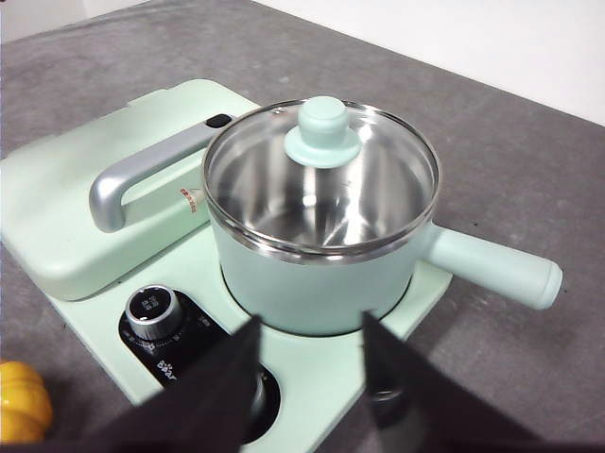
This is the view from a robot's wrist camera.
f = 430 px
Q1. Taking x as the pixel column, increasing rightward, which object would argmin over x return: the lid at 305,159 or the yellow pumpkin at 25,414?
[1] the lid [2] the yellow pumpkin
A1. 2

Q2. Which side of the lid at 305,159, right or left in the image, would need padding to protect it from a sideways knock against the yellow pumpkin at 25,414?
[1] right [2] left
A2. 2

